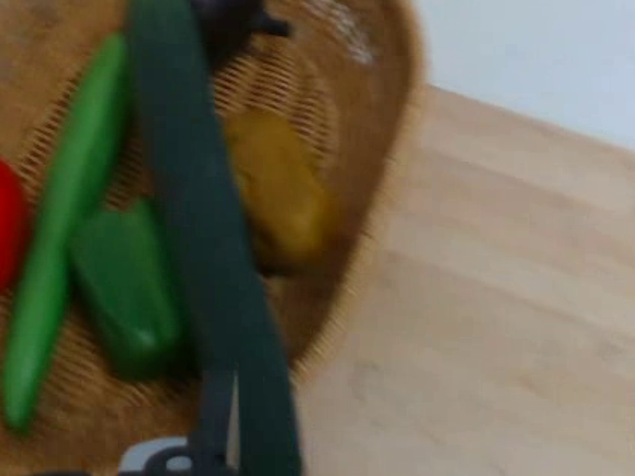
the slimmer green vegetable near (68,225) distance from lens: 19.0 in.
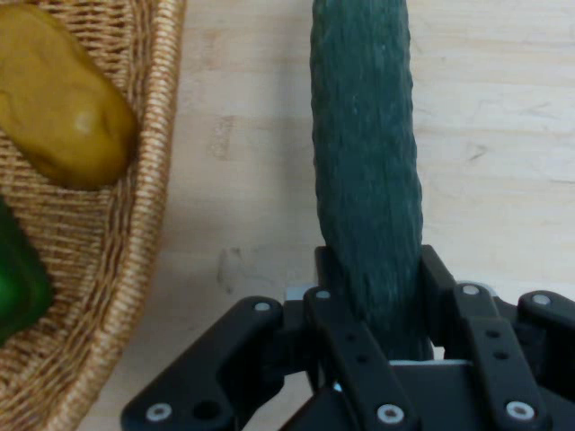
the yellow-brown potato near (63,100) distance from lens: 8.5 in.
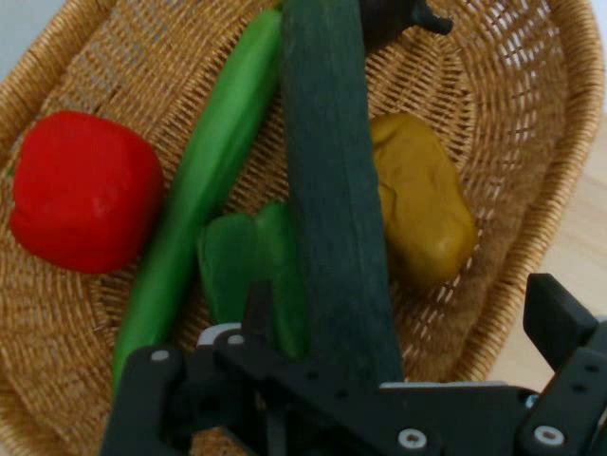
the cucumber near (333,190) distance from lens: 8.6 in.
